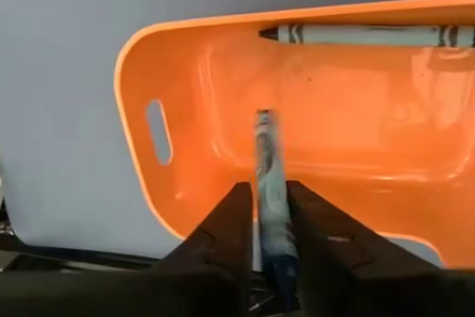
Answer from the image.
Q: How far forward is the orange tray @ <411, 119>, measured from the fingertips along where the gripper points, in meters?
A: 0.059 meters
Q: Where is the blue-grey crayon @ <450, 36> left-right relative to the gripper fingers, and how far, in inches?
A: 3.0 inches to the right
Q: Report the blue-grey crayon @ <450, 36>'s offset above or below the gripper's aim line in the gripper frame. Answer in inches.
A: 1.9 inches up
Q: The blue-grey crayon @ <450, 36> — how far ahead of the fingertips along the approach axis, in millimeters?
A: 48 millimeters
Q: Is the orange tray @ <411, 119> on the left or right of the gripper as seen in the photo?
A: Right
